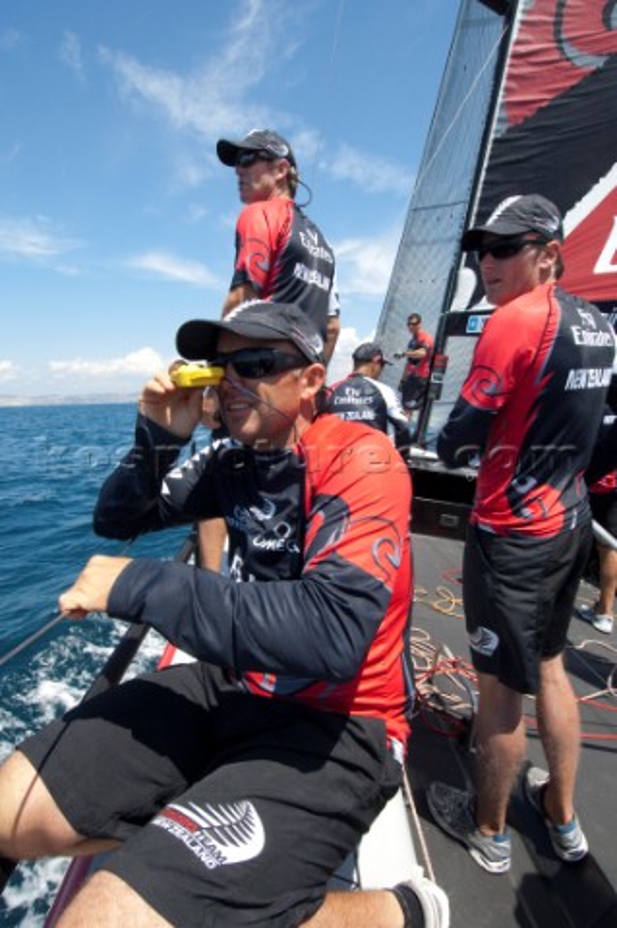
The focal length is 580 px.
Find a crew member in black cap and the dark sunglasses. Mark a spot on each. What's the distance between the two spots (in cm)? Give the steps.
Crew member in black cap: at (273, 258), depth ≈ 159.1 cm
Dark sunglasses: at (260, 362), depth ≈ 97.7 cm
Difference across the image ≈ 39.7 cm
Depth difference = 159.1 - 97.7 = 61.4 cm
Total distance = √(difference across the image² + depth difference²) = √(39.7² + 61.4²) = 73.1 cm
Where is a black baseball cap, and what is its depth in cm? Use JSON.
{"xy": [252, 327], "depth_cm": 95.1}
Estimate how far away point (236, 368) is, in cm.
98.8
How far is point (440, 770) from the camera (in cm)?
149.0
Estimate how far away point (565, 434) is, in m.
1.144
